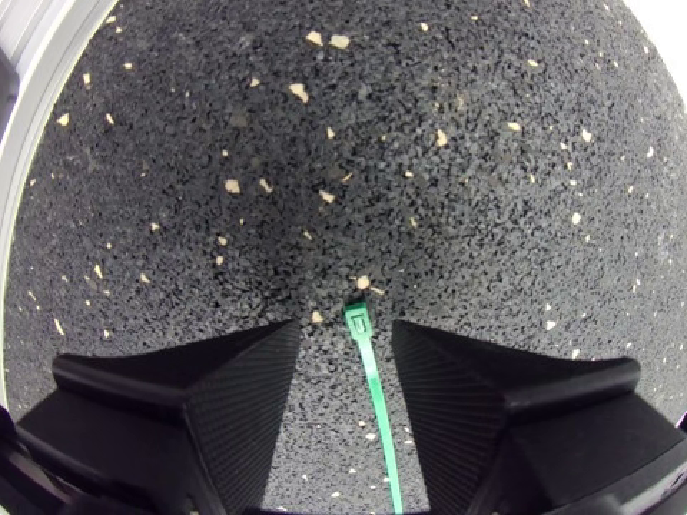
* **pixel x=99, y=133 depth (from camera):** 9.7 centimetres
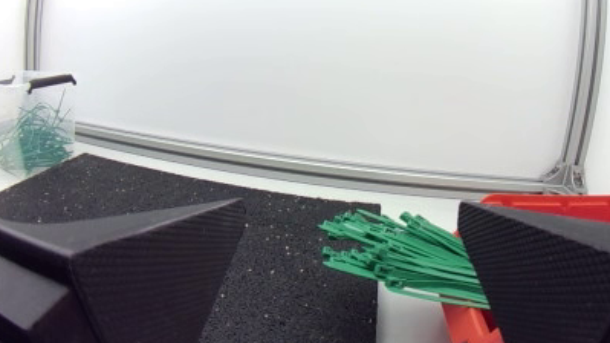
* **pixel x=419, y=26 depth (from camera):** 53.7 centimetres
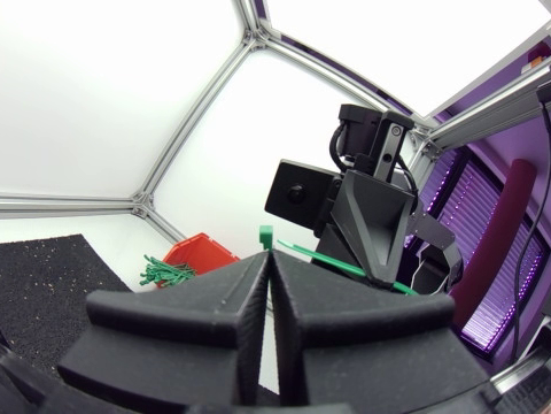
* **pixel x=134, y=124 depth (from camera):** 62.5 centimetres
